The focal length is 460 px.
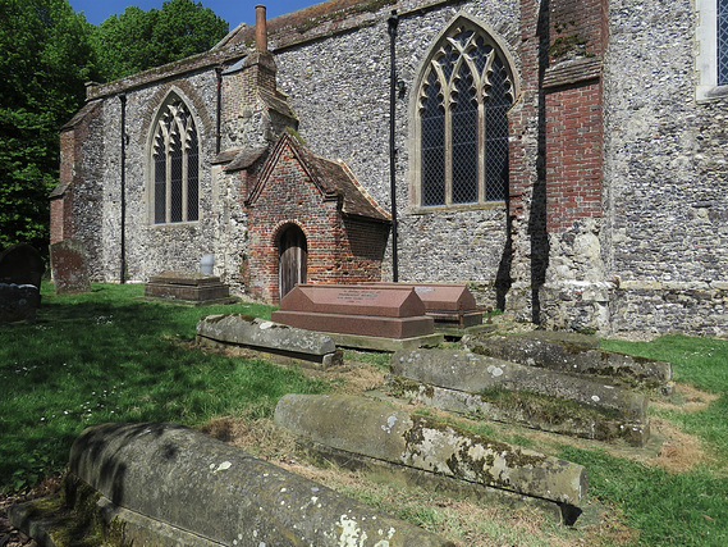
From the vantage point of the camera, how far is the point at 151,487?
2221mm

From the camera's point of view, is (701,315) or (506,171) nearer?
(701,315)

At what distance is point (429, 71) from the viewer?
12.9 meters

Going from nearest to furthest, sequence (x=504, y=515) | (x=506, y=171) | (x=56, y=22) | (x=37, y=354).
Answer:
(x=504, y=515)
(x=37, y=354)
(x=506, y=171)
(x=56, y=22)

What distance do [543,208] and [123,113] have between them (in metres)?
17.5

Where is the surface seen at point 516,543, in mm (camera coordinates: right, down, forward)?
(841, 1492, 2550)

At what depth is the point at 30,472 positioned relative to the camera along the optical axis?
3.19 meters

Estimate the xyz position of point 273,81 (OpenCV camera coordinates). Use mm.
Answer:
(-2976, -6277, 14986)

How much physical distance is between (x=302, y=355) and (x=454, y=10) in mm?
10483

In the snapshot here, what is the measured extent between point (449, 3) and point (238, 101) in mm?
6915

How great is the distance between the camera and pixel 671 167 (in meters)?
9.27

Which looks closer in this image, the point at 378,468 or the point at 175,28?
the point at 378,468

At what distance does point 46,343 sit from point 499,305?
30.6 ft

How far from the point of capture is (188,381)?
5.18 meters

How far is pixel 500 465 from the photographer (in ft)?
9.41

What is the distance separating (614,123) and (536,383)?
7.68m

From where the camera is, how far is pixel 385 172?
43.6 ft

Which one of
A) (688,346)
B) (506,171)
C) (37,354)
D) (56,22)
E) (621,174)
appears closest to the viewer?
(37,354)

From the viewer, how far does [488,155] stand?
39.7 feet

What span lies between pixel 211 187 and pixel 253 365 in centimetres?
1110

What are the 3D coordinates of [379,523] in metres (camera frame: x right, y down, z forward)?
(0.06, 1.00, 1.85)

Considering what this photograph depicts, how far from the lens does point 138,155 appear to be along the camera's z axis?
18.9m

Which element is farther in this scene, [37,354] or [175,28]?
[175,28]
